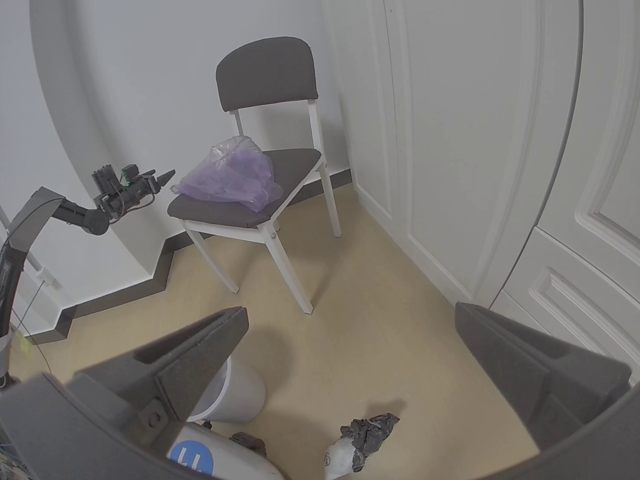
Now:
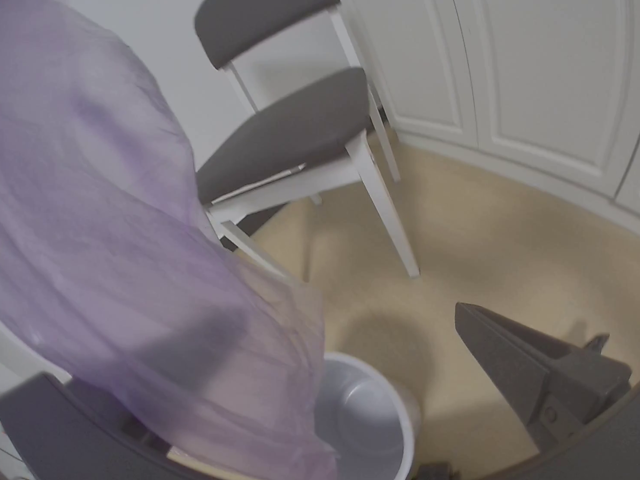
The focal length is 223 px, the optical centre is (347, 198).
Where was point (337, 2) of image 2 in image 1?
[315, 97]
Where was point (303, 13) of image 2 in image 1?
[288, 98]
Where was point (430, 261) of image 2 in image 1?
[323, 307]
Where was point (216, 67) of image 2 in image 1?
[225, 110]
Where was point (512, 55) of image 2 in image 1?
[424, 184]
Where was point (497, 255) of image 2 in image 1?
[370, 324]
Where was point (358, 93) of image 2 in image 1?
[282, 189]
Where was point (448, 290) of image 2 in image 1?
[323, 333]
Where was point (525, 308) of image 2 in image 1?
[367, 370]
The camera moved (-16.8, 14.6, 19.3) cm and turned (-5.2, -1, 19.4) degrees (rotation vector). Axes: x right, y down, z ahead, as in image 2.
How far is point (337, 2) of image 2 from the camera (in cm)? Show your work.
Same point in image 1: (315, 97)
Lens distortion: too large to triangulate
Depth ≈ 41.5 cm
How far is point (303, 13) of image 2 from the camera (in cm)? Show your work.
Same point in image 1: (288, 98)
Lens distortion: too large to triangulate
Depth ≈ 42.6 cm
